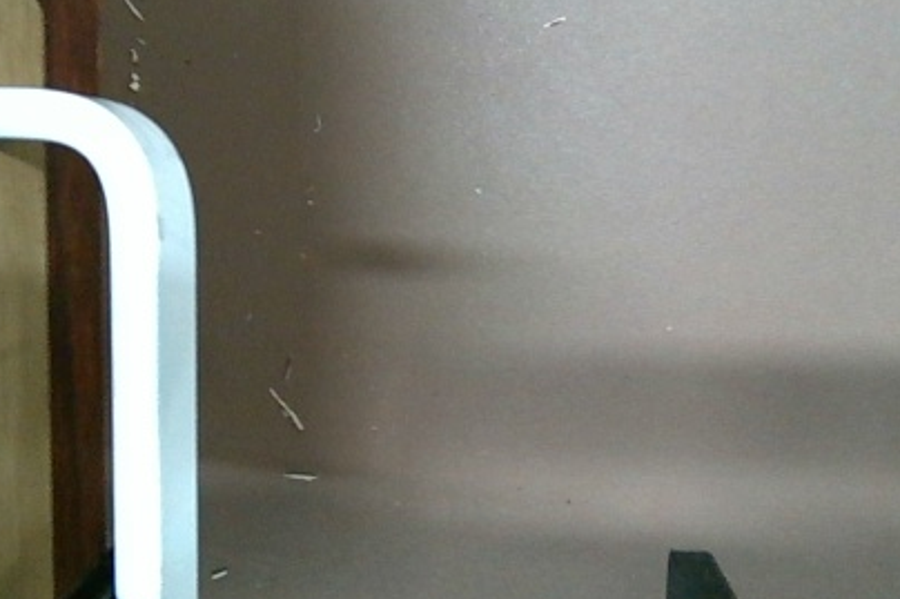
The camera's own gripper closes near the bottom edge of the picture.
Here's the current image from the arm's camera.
Wrist image vertical direction from the gripper axis for the white handle located at [139, 168]	Up
the white handle located at [139, 168] distance to camera	12 cm
left or right from the gripper to the white handle located at [139, 168]	Left
